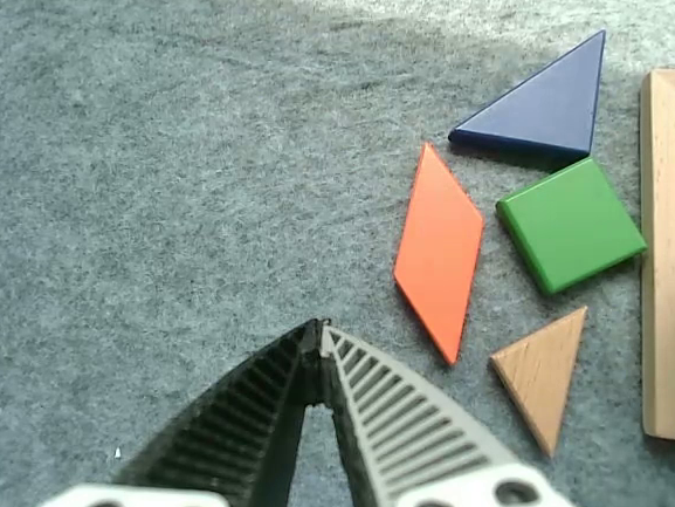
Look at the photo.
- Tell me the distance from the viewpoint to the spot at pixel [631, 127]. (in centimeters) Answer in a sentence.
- In camera coordinates, the spot at pixel [631, 127] has a depth of 18.5 cm.
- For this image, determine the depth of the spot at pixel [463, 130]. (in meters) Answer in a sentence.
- Along the camera's viewing axis, the spot at pixel [463, 130] is 0.181 m out.
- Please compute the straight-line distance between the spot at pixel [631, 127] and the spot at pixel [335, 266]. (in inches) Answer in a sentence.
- The distance separating the spot at pixel [631, 127] and the spot at pixel [335, 266] is roughly 4.5 in.
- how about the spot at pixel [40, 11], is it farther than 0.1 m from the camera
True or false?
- True
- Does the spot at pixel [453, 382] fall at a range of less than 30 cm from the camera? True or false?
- True
